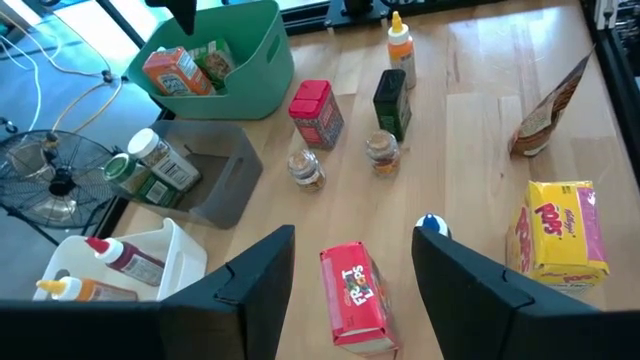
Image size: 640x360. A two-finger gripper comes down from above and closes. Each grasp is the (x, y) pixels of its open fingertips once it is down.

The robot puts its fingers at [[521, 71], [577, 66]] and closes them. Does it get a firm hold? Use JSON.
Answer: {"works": false, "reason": "slips"}

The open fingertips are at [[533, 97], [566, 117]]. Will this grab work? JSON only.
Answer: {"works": true}

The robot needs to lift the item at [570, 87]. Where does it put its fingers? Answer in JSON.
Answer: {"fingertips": [[548, 87], [575, 98]]}

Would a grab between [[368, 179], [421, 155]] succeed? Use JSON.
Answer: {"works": false, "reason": "slips"}

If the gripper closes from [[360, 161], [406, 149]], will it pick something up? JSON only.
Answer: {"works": true}

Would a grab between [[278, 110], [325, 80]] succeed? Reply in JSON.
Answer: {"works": false, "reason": "slips"}

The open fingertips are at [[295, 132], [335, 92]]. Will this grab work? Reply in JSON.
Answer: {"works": true}

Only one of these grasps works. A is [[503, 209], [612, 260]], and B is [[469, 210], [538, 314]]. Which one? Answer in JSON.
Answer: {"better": "A", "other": "slips"}

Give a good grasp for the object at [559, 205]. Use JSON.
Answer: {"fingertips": [[494, 222], [627, 251]]}

